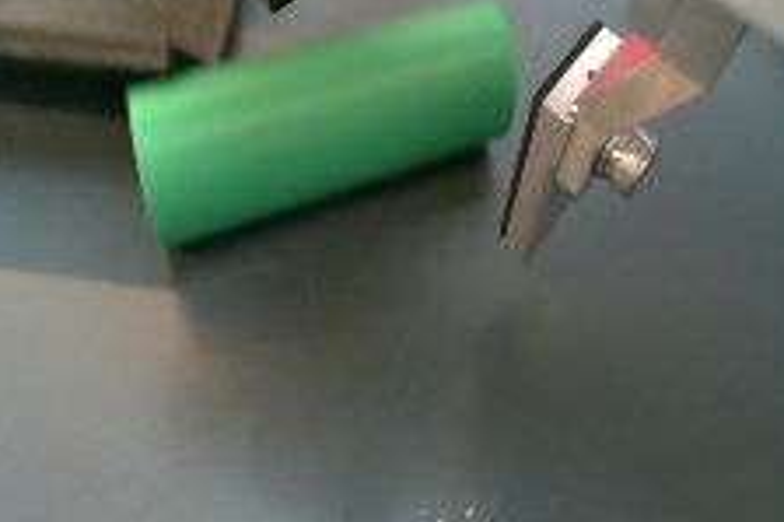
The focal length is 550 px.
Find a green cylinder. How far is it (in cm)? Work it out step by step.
Position in the image: (232, 145)
Opposite edges: (141, 169), (513, 70)
Size in the image = sqrt((513 - 141)**2 + (169 - 70)**2) = 385 px
Actual size ~ 9.8 cm
Distance from the camera = focal length * actual size / size in the image = 550 * 9.8 / 385 = 14.0 cm
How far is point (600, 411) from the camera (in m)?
0.13
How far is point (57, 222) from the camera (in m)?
0.15
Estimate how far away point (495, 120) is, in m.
0.15
